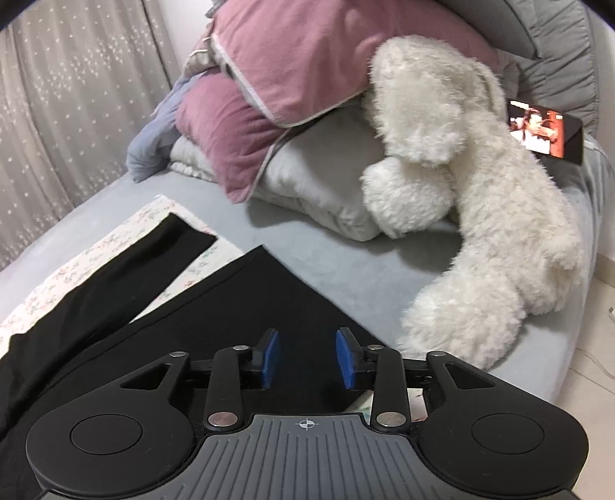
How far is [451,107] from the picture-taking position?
16.4cm

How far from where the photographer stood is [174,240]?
0.408 metres

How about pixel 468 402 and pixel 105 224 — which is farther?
pixel 105 224

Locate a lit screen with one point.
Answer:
(546, 131)

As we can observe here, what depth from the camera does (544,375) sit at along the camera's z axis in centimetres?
14.3

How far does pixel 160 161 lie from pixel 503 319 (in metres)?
1.018

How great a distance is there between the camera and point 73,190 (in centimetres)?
169.3

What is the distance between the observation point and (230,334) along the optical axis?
9.57 inches

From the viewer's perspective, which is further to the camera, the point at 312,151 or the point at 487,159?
the point at 312,151

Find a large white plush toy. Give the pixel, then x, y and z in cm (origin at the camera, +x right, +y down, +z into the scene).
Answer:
[481, 212], at (12.3, -4.0, 18.0)

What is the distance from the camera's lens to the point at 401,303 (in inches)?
9.05

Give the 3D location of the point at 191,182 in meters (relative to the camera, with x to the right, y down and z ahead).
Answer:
(-0.295, -0.211, 0.649)

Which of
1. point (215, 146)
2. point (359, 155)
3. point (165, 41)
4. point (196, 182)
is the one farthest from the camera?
point (165, 41)

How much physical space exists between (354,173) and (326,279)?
10.4 cm

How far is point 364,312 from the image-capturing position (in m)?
0.233

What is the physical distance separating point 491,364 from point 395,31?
0.294 meters

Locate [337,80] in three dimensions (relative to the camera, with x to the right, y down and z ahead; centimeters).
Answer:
(2.3, -16.1, 21.1)

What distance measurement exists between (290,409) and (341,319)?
0.083m

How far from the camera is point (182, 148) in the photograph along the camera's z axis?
0.642 m
